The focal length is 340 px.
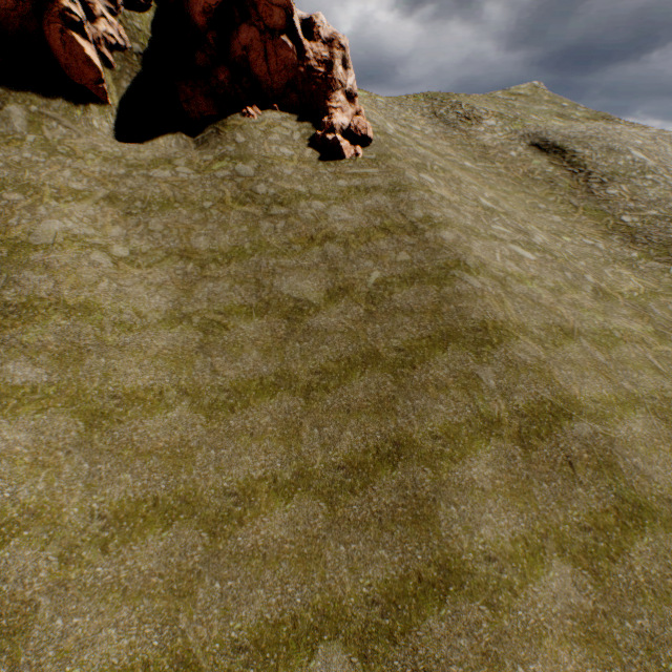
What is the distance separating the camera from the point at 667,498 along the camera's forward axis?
9.66 meters

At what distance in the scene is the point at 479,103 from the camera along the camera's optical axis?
42781mm

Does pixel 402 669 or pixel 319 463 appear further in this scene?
pixel 319 463

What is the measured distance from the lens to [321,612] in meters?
7.63

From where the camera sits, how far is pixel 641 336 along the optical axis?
15.0 m

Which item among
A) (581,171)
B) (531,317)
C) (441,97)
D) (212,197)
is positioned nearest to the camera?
(531,317)

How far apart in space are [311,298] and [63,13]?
17.8 meters

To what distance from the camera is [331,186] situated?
17172 mm

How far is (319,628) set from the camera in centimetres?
747

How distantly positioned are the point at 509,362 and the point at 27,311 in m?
15.7

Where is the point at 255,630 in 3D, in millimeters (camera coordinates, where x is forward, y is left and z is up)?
(7375, 1763, -6465)

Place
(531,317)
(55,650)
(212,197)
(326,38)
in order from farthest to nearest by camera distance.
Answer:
(326,38) → (212,197) → (531,317) → (55,650)

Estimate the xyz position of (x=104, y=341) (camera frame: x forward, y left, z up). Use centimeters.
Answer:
(1066, 735, -18)

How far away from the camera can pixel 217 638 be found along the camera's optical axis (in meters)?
7.23

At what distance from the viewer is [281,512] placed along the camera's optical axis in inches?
348

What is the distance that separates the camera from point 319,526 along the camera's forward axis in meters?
8.69

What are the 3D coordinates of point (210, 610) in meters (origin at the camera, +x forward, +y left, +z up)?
(7.49, 2.80, -6.12)

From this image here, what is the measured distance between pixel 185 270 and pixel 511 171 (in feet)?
96.3

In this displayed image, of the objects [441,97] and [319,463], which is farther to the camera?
[441,97]

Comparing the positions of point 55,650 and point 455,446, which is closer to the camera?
point 55,650

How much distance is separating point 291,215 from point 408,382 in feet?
31.4

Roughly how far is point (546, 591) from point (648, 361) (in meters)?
11.0

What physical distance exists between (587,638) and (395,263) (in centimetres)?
1237
